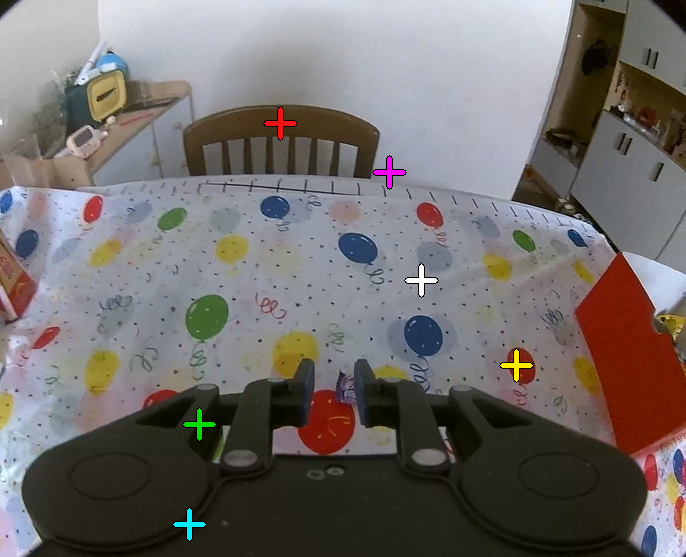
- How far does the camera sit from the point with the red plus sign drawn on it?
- 64.6 cm
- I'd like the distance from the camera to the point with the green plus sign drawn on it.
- 7.4 cm
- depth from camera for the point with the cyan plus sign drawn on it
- 4.0 cm
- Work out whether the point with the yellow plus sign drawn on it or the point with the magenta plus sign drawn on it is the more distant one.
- The point with the magenta plus sign drawn on it
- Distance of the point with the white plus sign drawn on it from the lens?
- 33.6 cm
